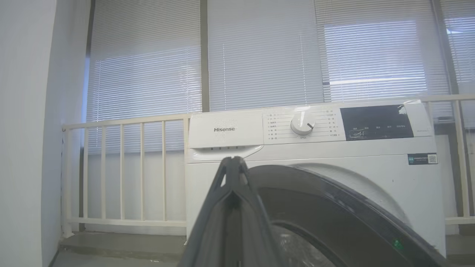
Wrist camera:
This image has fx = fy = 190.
Let's figure out how wide the dial is. Round it.
5 centimetres.
Which is closer: the white railing at (x=180, y=117), the dial?
The dial.
